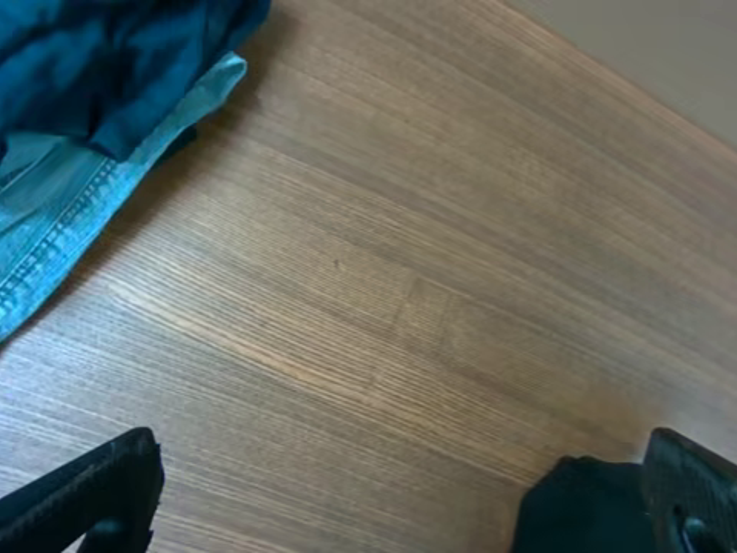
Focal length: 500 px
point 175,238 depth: 0.314 meters
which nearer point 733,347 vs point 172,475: point 172,475
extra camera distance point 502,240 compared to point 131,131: 0.107 meters
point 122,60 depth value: 0.259 meters
